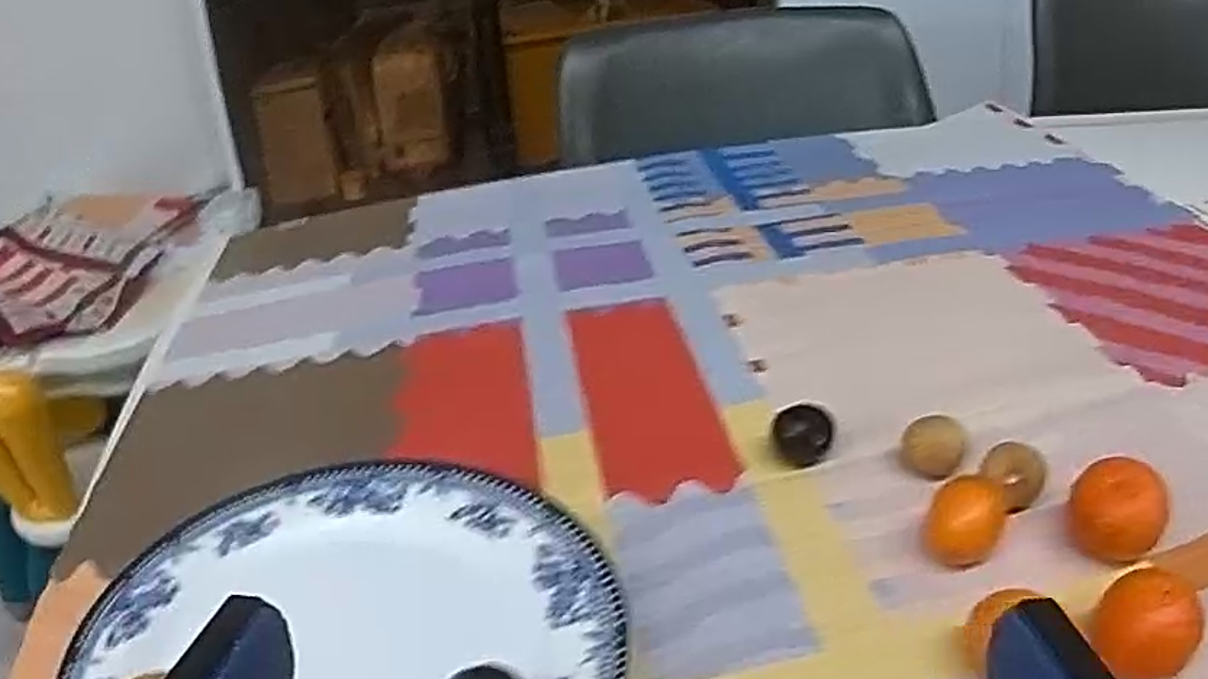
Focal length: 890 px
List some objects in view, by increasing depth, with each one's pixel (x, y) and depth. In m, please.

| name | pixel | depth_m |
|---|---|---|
| orange fruit | [1117, 508] | 0.293 |
| orange fruit | [966, 515] | 0.306 |
| black round fruit | [802, 435] | 0.369 |
| gray chair | [644, 89] | 0.780 |

